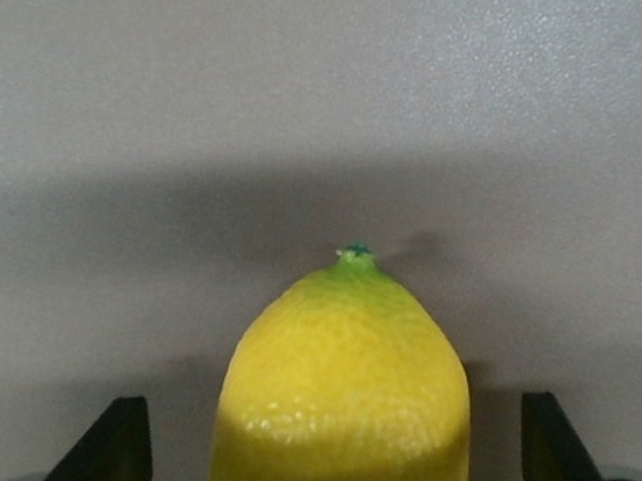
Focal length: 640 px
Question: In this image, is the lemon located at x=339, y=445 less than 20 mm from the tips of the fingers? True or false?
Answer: false

